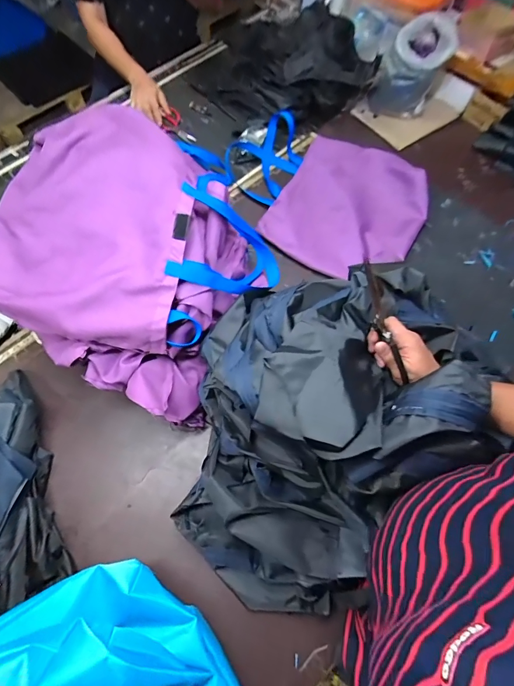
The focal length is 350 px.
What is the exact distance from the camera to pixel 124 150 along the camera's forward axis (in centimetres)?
63.0

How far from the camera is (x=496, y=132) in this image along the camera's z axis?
1.060m

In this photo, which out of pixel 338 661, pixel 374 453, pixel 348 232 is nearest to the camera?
pixel 374 453

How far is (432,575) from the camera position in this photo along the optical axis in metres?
0.322

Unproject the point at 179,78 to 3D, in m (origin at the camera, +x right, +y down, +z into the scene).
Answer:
(-0.269, -0.924, 1.218)

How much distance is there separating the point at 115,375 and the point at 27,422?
213mm

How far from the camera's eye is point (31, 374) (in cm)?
78.6

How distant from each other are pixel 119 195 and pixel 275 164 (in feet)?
1.890

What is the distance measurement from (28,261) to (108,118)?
0.321m

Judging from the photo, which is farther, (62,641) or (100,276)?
(100,276)

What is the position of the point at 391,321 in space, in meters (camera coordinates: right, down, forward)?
(0.203, -0.033, 0.528)

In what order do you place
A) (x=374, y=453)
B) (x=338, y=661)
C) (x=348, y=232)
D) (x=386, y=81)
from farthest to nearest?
(x=386, y=81) → (x=348, y=232) → (x=338, y=661) → (x=374, y=453)

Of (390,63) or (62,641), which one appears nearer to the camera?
(62,641)

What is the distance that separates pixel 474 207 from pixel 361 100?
486mm

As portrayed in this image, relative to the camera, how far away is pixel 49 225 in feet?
2.161

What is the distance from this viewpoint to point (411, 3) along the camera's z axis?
109.3 cm

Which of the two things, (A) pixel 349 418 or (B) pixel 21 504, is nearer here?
(A) pixel 349 418

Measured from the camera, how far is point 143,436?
2.463 ft

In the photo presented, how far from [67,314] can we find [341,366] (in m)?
0.464

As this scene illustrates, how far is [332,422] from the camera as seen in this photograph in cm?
44.6

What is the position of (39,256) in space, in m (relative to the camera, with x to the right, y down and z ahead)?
(-0.411, -0.165, 0.663)

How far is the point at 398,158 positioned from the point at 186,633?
1.186 metres

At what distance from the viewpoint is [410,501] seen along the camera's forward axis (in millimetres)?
430
